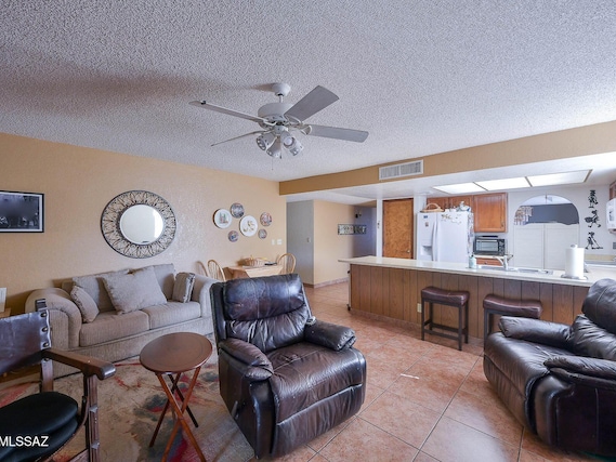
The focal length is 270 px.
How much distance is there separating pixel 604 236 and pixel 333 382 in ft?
18.5

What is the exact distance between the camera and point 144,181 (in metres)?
3.86

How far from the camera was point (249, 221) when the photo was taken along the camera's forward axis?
201 inches

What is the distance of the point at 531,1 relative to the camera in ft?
4.23

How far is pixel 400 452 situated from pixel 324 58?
250 cm

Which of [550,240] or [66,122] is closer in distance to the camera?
[66,122]

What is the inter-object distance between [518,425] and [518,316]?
1280mm

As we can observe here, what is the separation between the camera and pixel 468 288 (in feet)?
11.5

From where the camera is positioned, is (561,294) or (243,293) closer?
(243,293)

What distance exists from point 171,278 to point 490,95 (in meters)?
4.12

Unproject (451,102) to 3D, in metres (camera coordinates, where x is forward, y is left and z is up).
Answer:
(2.24, -1.16, 1.04)

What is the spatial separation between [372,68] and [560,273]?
3.11 m

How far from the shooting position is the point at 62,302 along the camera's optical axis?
2618mm

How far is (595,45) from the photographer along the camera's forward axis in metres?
1.57

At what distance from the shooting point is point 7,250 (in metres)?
2.87

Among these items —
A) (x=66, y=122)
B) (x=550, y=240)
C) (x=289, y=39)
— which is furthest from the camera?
(x=550, y=240)

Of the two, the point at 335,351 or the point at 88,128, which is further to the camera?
the point at 88,128

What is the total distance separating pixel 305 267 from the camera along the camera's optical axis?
262 inches

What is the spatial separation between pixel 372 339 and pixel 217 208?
10.5 ft

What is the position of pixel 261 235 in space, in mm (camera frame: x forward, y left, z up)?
(5300, 923, -89)

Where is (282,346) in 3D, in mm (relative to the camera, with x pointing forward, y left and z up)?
(2207, 216, -945)

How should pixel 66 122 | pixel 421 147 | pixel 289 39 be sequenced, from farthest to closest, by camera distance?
1. pixel 421 147
2. pixel 66 122
3. pixel 289 39

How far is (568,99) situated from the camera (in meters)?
2.19
